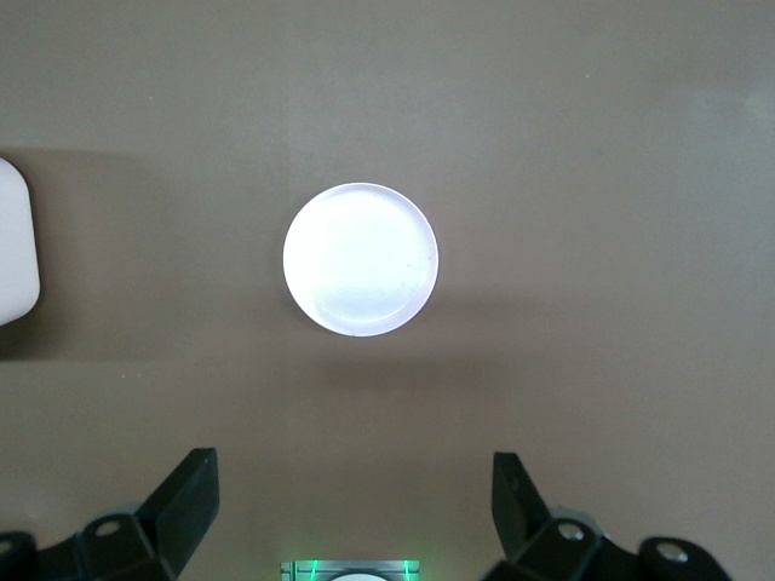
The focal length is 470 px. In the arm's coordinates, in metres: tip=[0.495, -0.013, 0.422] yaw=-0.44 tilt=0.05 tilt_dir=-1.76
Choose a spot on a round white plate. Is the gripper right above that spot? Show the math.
Round white plate: pixel (359, 253)
Where the gripper would land: (374, 284)
Error right in the picture ~ -0.018 m
Error up in the picture ~ 0.038 m
Picture right, in the arm's axes = (cos(yaw), sin(yaw)) = (cos(-0.44), sin(-0.44)) = (0.905, -0.426)
Picture up, in the arm's axes = (-sin(yaw), cos(yaw)) = (0.426, 0.905)
Move = error right * picture right + error up * picture up = -0.018 * (0.905, -0.426) + 0.038 * (0.426, 0.905) = (0.000, 0.042) m
Target = tip + move = (0.495, -0.013) + (0.000, 0.042) = (0.495, 0.029) m
Distance to move = sqrt(0.000**2 + 0.042**2) = 0.042 m
Lined up (within 0.02 m)? 0.042 >= 0.02, so no
